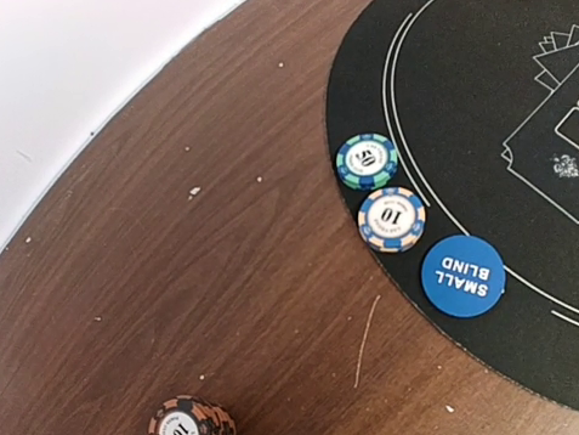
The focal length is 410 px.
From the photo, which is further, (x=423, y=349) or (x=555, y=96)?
(x=555, y=96)

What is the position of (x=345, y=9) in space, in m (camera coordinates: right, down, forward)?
(0.051, -0.206, 0.367)

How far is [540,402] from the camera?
172mm

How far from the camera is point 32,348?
30.8cm

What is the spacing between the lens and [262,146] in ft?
1.029

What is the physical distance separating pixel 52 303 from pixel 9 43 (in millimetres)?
251

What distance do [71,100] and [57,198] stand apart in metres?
0.107

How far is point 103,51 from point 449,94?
34.7 centimetres

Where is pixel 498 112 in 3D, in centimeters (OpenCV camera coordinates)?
(14.6, -7.8, 25.8)

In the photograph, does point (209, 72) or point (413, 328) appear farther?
point (209, 72)

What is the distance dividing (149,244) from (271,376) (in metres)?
0.145

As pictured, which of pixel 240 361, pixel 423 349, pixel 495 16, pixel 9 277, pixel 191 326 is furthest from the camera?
pixel 9 277

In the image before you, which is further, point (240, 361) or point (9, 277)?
point (9, 277)

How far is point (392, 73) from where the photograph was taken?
0.997 feet

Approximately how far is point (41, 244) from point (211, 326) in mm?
230

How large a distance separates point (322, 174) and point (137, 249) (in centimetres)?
15.6

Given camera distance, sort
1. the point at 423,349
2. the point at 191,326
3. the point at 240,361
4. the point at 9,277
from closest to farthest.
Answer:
the point at 423,349
the point at 240,361
the point at 191,326
the point at 9,277

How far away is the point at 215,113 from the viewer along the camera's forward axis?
35.1cm

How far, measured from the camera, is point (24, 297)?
34.0 cm

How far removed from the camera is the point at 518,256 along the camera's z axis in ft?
0.690

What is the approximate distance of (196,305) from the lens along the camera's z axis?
270 mm

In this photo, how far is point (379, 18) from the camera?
13.45 inches

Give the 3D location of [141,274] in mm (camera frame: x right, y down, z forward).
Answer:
(-114, 41, 299)
